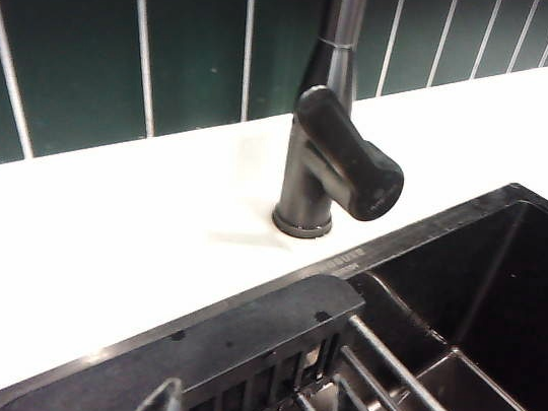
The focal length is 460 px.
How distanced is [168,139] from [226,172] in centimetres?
5.6

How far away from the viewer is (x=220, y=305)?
0.940 feet

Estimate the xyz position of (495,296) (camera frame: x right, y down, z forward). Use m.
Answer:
(0.233, 0.096, 0.472)

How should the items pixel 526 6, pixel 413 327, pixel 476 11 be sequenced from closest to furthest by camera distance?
pixel 413 327 < pixel 476 11 < pixel 526 6

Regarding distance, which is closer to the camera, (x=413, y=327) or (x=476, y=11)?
(x=413, y=327)

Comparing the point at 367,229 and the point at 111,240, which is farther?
the point at 367,229

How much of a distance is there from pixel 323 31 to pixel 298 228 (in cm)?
14.1

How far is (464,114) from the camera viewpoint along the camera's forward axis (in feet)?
1.749

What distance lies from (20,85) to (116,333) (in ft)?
0.498

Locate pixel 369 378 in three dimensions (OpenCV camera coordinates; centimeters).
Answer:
(6.2, 11.2, 29.3)

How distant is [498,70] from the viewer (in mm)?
559

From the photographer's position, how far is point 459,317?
495 mm

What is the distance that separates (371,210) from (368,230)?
0.304 feet

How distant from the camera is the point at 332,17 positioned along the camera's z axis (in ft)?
0.893

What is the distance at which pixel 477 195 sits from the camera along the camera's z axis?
43.3cm

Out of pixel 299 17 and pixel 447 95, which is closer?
pixel 299 17

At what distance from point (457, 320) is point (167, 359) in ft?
1.189

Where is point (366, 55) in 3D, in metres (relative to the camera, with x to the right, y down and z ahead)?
(0.085, -0.137, 0.419)

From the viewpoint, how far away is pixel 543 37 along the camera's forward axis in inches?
22.68

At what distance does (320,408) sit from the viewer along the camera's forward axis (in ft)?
1.038

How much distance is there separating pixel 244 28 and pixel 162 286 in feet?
0.618

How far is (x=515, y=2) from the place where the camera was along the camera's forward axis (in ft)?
1.648

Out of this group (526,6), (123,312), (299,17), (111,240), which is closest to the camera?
(123,312)
